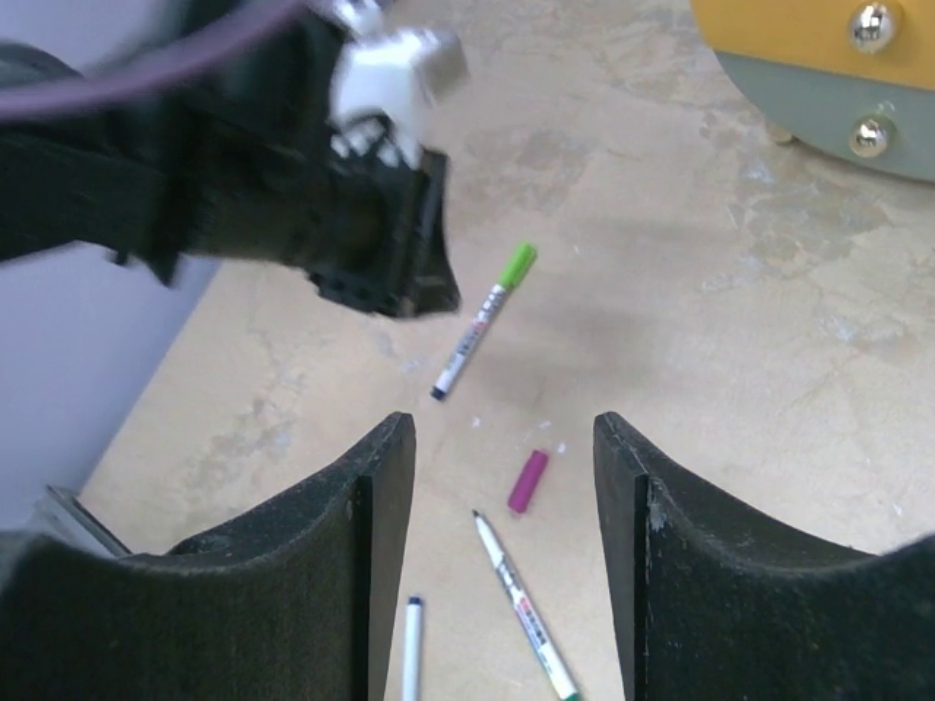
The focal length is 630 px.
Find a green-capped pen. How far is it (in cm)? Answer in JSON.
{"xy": [526, 254], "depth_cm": 49.5}
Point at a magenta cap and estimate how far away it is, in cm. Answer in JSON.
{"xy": [531, 475], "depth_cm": 41.1}
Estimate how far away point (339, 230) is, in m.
0.32
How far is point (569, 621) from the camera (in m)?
0.37
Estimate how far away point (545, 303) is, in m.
0.47
